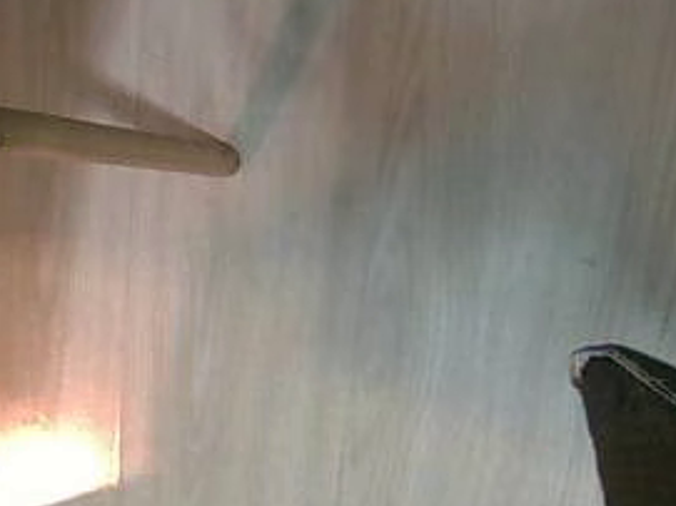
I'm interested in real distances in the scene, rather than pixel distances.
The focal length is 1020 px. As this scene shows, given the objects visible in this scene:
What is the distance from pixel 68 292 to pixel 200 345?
0.392 feet

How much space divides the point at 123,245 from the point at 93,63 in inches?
5.24

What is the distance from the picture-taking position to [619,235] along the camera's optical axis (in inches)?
23.61

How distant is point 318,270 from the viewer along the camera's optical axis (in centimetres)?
67.6

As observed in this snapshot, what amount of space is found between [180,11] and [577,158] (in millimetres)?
276

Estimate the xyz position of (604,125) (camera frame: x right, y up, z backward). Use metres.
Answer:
(0.148, 0.072, -0.592)

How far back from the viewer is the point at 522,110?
606 mm

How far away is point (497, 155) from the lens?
0.62 metres

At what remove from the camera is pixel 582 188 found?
603mm

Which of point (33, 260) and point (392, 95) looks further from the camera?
point (33, 260)

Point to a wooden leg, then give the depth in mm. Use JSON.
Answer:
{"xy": [38, 128], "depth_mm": 527}

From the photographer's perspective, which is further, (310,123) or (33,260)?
(33,260)

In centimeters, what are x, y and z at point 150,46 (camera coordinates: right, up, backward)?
(-12.9, 14.3, -69.1)

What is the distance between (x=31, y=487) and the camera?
81.7 centimetres

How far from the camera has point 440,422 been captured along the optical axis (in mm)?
664

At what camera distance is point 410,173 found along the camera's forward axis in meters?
0.64

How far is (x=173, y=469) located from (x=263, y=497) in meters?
0.07
